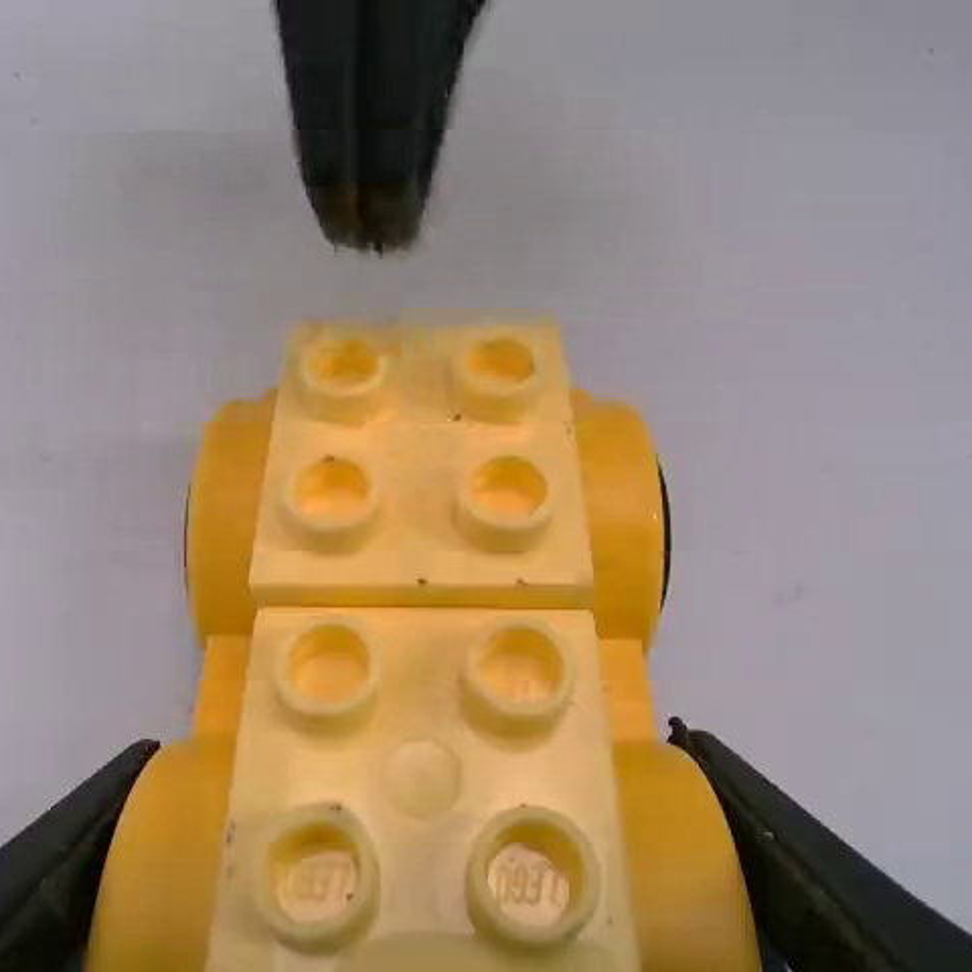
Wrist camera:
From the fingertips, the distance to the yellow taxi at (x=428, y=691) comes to 0.032 meters.
